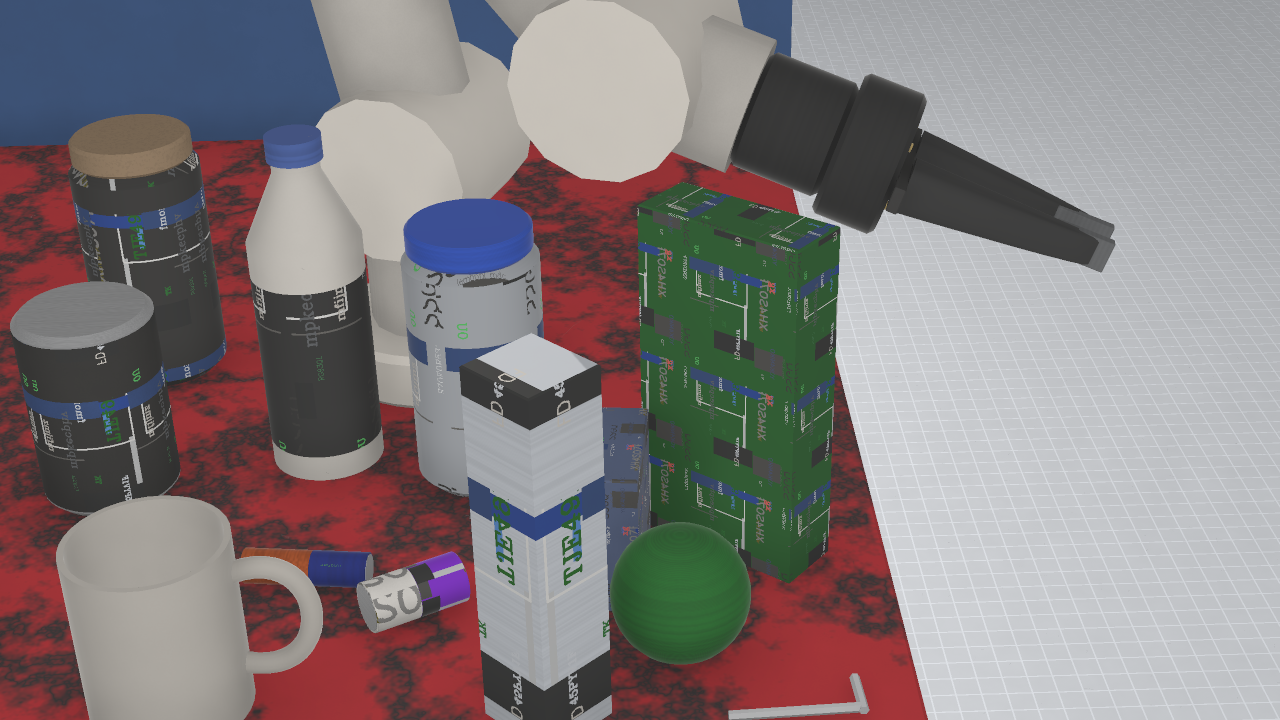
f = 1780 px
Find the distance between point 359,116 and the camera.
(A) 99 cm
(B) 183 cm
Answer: (A) 99 cm
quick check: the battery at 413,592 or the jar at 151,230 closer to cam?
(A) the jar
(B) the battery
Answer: (B) the battery
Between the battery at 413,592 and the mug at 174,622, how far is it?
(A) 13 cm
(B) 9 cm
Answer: (A) 13 cm
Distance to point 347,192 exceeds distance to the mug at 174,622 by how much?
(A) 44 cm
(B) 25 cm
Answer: (B) 25 cm
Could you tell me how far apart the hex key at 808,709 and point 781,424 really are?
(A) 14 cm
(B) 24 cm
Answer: (A) 14 cm
